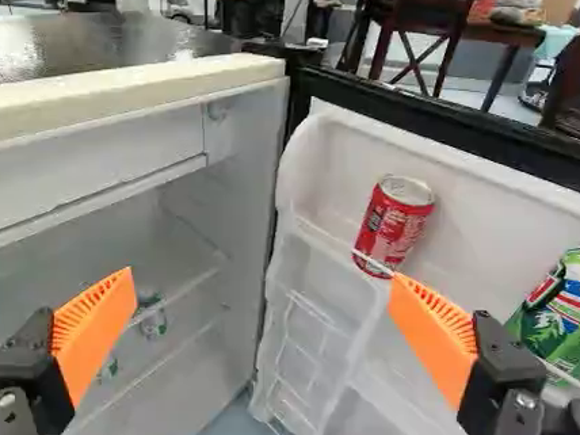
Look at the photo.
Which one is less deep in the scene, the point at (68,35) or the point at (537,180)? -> Closer: the point at (537,180)
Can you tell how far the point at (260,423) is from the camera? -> Around 0.792 m.
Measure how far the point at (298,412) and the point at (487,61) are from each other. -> About 3.965 m apart.
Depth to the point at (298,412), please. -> The camera is 0.623 m from the point at (298,412).
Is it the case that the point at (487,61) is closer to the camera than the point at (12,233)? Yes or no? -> no
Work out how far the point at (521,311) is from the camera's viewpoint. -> Close to 0.295 m.
